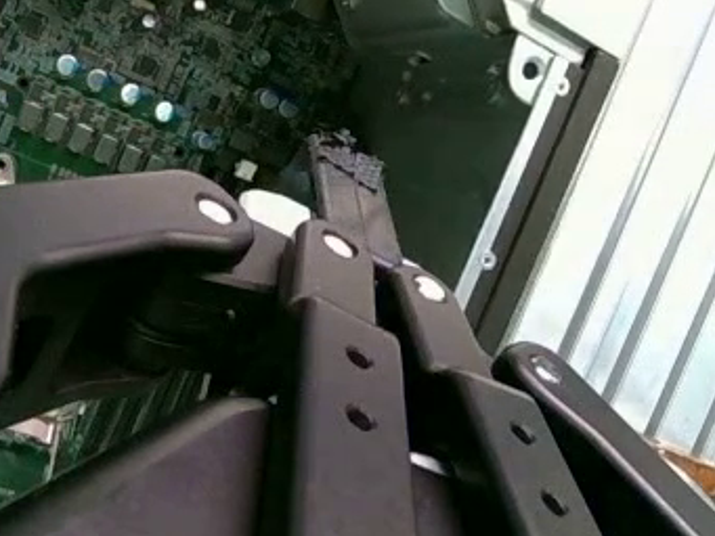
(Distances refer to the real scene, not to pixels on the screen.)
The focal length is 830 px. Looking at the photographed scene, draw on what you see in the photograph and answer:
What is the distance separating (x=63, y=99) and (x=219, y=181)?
7.0 cm

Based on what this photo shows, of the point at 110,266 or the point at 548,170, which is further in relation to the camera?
the point at 548,170

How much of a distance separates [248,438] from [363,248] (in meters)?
0.055

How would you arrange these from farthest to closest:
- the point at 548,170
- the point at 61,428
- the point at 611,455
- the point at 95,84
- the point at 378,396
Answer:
the point at 61,428 > the point at 95,84 > the point at 548,170 > the point at 611,455 > the point at 378,396

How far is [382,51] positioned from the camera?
28.9cm

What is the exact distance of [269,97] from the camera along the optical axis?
1.104 ft

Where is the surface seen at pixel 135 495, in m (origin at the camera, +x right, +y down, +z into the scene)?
(-0.019, 0.020, 0.071)

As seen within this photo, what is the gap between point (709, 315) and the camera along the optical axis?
49.9cm

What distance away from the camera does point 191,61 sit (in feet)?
1.075

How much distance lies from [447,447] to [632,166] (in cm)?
38.2

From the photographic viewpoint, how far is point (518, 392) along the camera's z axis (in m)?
0.114

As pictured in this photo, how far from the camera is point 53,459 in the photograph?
33.2 centimetres

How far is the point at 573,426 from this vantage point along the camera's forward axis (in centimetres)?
11.9

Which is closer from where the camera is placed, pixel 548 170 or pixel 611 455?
pixel 611 455

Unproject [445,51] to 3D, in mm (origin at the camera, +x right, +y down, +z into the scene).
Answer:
(27, -67, 258)

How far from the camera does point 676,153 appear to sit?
0.465m

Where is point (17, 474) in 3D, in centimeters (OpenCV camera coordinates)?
(-13.8, 8.4, 32.7)

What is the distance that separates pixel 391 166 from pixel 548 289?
0.170 metres

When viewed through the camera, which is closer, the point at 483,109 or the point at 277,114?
the point at 483,109

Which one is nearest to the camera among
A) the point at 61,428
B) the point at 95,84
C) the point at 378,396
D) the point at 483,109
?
the point at 378,396

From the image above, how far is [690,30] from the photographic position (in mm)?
456

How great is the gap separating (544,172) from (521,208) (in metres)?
0.011

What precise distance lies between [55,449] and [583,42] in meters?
0.251
